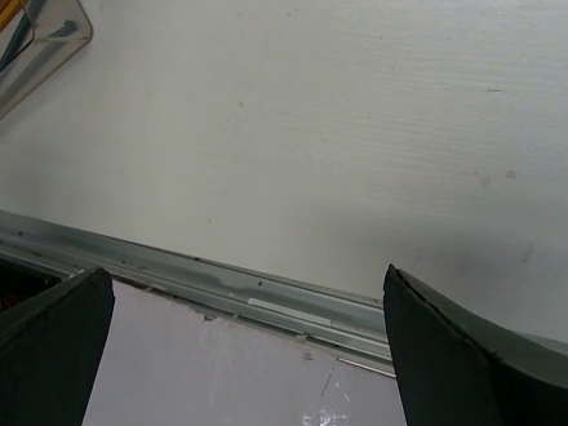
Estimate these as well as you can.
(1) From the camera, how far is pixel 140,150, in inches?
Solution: 16.9in
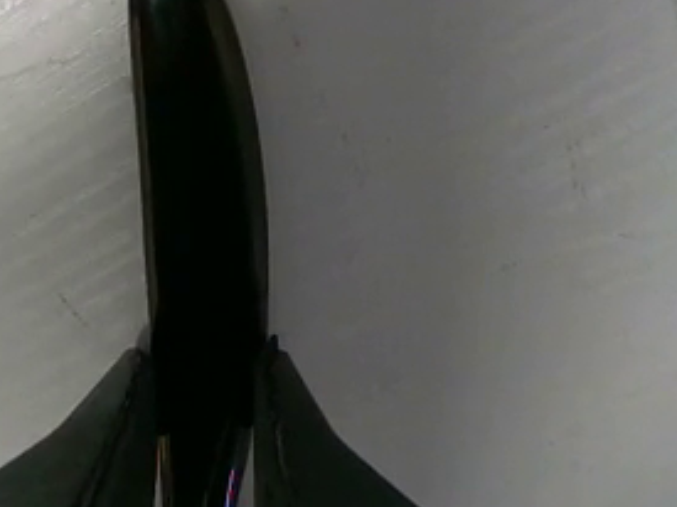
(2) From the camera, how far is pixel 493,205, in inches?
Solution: 5.3in
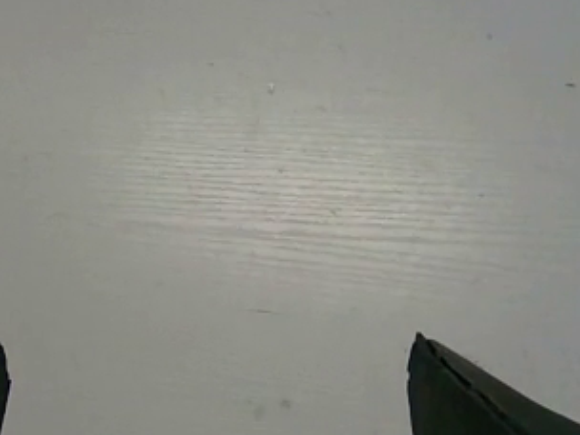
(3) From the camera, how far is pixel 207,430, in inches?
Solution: 16.0in
